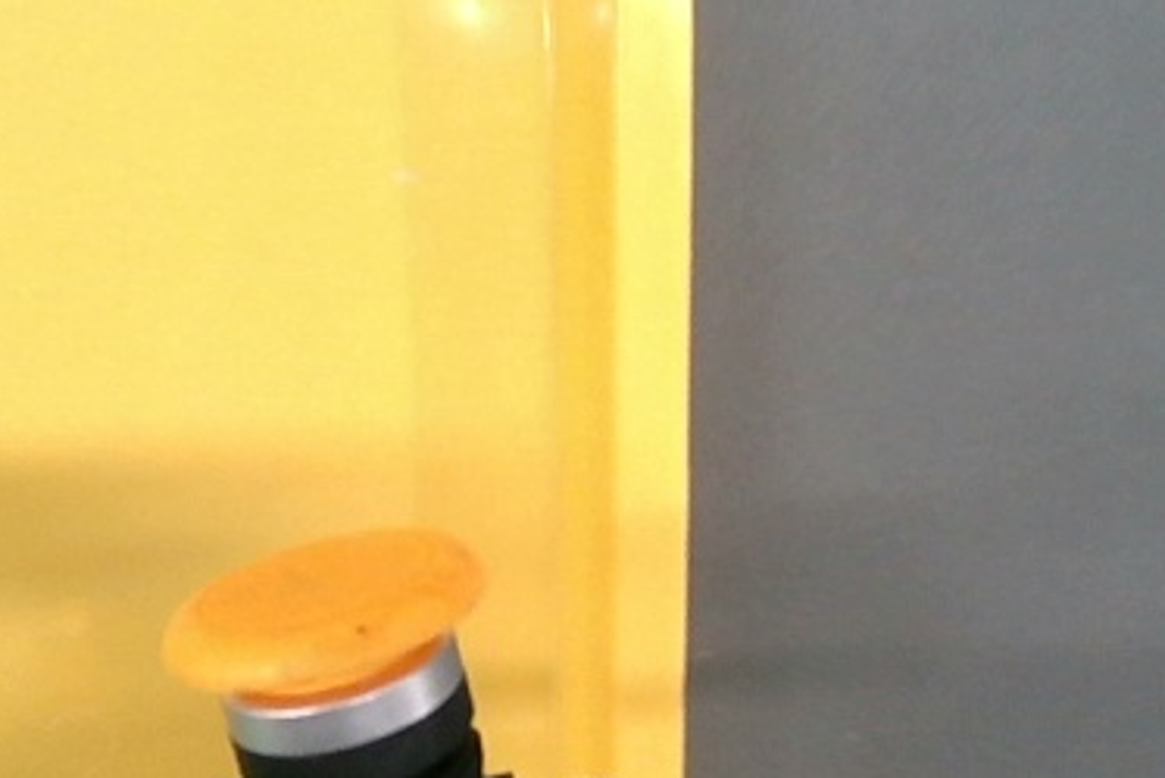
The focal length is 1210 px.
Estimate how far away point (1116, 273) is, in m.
0.26
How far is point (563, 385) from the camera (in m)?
0.26
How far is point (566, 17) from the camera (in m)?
0.24
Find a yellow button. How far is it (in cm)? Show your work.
Pixel: (326, 617)
Endpoints: (165, 664), (481, 574)
Size in the image = √((481 − 165)² + (664 − 574)²) = 329 px
Physical size ≈ 3.9 cm
Distance = focal length × physical size / size in the image = 1210 × 3.9 / 329 = 14.3 cm
